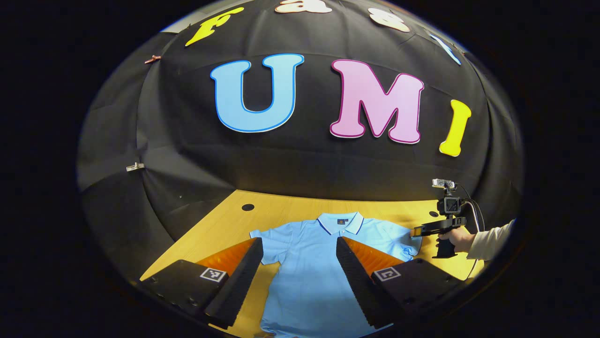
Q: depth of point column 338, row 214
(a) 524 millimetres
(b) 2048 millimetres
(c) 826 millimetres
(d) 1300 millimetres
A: a
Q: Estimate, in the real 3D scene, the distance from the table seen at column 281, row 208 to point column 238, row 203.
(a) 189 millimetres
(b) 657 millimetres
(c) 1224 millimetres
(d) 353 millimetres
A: a
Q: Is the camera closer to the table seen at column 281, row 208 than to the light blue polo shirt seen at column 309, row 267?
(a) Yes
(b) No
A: b
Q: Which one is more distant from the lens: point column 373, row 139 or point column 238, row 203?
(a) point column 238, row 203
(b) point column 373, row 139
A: a
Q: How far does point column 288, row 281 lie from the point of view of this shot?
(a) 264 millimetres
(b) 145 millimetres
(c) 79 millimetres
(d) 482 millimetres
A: a
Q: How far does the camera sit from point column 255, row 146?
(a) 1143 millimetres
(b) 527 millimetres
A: b
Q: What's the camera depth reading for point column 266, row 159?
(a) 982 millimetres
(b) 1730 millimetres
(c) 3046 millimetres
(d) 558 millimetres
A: d
